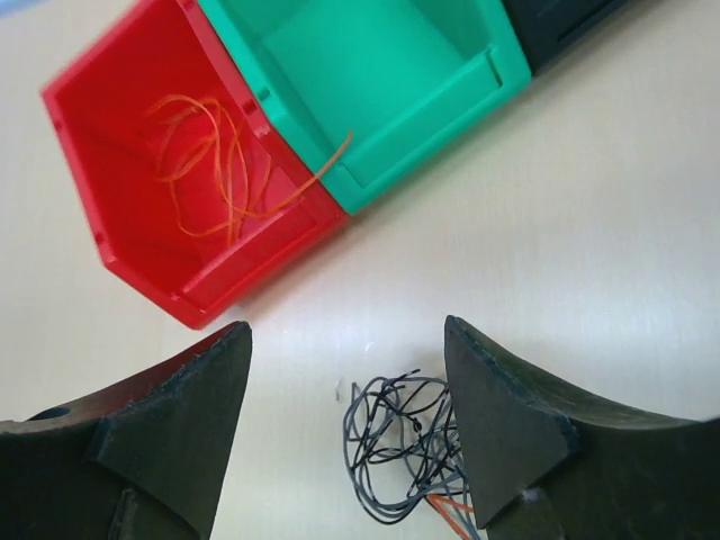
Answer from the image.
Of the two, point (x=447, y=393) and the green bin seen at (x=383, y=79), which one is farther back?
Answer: the green bin seen at (x=383, y=79)
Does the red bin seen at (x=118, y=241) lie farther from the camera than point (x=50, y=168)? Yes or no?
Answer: no
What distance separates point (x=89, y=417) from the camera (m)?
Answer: 0.071 m
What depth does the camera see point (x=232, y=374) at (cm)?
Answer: 12.7 cm
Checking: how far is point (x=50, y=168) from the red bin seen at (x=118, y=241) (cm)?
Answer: 19.0 cm
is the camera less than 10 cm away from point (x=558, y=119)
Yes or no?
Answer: no
